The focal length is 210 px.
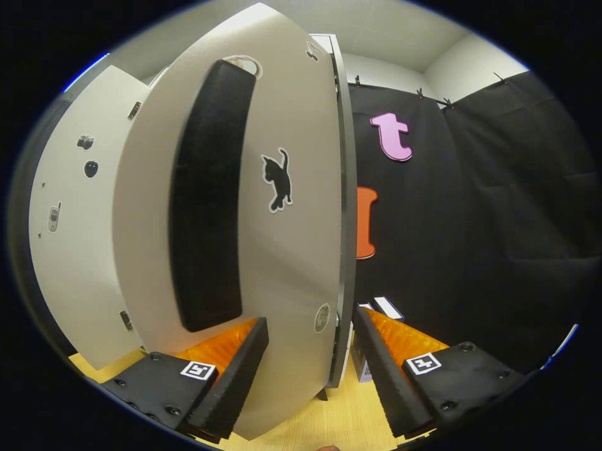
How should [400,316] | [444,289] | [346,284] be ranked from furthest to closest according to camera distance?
[444,289] > [400,316] > [346,284]

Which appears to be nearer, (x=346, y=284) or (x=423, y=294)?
(x=346, y=284)

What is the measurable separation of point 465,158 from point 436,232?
18.37 inches

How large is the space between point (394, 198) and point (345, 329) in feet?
2.075

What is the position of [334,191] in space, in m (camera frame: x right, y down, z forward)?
(0.044, -0.051, 0.258)

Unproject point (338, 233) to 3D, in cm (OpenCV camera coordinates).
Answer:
(5.0, 1.2, 26.6)

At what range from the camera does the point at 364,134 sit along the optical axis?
745 millimetres

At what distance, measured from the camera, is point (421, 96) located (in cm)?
73.7

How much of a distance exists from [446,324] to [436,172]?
0.836m

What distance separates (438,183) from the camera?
2.338 feet

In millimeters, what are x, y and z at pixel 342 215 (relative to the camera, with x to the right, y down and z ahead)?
(58, -16, 272)

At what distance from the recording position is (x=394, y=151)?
735mm

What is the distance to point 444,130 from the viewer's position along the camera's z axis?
0.709 meters

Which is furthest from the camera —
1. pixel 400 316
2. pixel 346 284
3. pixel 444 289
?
pixel 444 289

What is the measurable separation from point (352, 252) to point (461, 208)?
0.796m

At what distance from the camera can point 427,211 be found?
2.353ft

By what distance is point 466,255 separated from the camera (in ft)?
2.221

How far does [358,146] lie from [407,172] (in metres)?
0.239

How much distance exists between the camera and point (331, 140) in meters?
0.253

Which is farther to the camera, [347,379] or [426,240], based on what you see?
[426,240]

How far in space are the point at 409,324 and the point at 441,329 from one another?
224 millimetres

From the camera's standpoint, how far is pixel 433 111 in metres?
0.722

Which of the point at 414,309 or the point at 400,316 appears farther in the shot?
the point at 414,309
